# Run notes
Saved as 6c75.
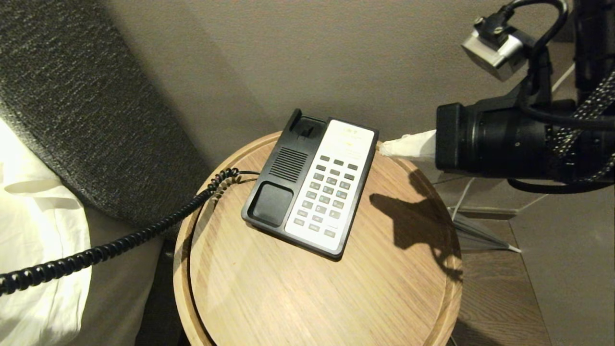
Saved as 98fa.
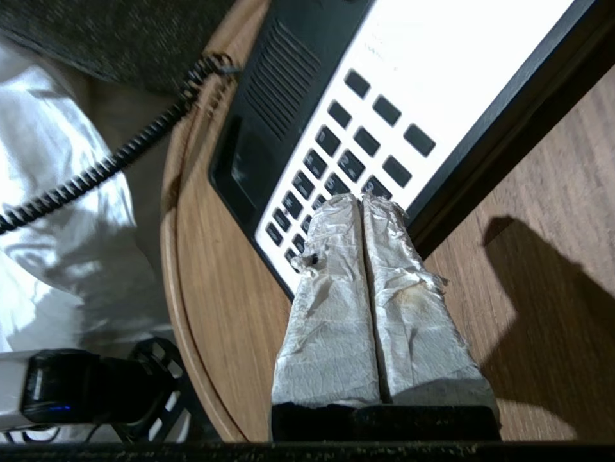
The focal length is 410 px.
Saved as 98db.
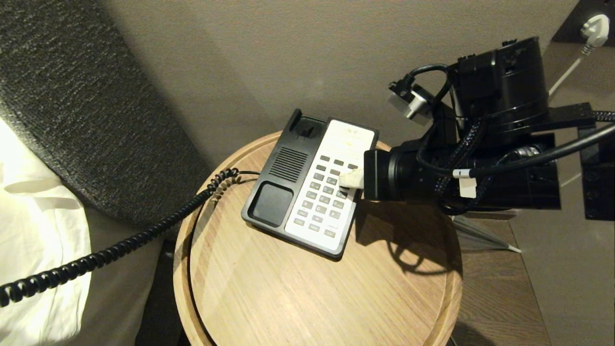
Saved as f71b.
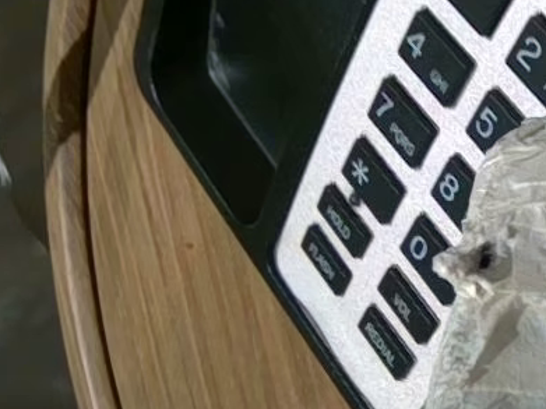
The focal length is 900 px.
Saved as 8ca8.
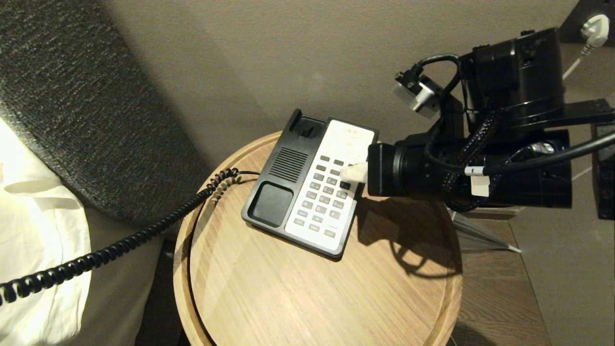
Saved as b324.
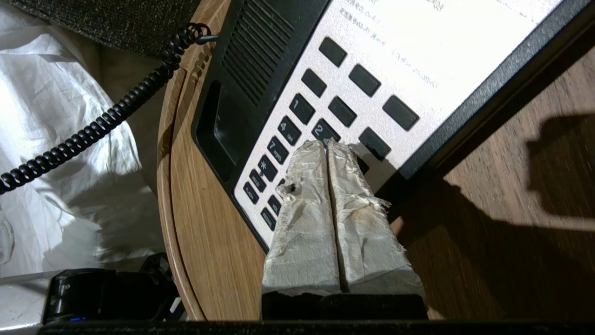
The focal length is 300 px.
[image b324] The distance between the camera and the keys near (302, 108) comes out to 0.157 m.
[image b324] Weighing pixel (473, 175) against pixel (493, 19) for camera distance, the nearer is pixel (493, 19).
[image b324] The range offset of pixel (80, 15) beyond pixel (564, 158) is 0.233 m.
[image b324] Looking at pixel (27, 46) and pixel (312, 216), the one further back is pixel (27, 46).
